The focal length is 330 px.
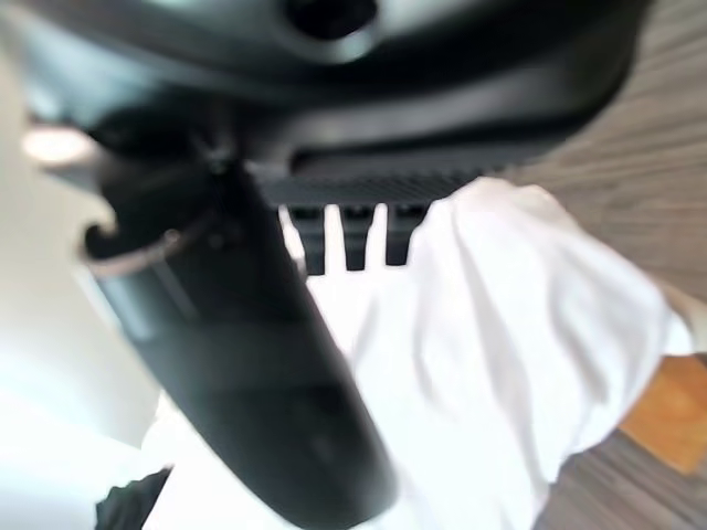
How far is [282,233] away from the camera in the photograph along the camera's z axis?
0.216 ft

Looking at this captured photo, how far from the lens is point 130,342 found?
63 mm

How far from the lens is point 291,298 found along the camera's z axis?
0.07 meters

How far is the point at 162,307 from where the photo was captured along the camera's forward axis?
6.0 cm

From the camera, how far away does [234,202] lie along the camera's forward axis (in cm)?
6.1

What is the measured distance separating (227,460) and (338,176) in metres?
0.07

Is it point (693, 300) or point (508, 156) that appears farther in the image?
point (693, 300)

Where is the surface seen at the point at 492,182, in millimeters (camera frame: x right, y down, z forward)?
(147, -99, 350)

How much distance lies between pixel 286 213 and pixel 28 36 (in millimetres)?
81

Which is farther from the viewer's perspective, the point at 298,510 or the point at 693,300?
the point at 693,300

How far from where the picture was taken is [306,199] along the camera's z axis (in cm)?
9.6

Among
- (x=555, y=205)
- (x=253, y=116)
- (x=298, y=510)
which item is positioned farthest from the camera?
(x=555, y=205)

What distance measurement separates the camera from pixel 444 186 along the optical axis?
0.09 m

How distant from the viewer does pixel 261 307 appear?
65 mm

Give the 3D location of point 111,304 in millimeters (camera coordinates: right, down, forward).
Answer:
(-43, 5, 60)

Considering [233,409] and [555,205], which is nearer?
[233,409]

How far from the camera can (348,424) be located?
0.250ft

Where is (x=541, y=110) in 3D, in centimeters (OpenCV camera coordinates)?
(3.4, -3.0, 6.0)

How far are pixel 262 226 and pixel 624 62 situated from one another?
7.3 cm

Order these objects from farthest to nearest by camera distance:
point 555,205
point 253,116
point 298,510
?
point 555,205 > point 298,510 > point 253,116

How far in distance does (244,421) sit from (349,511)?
3.7 centimetres

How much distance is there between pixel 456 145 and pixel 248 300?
0.168 feet
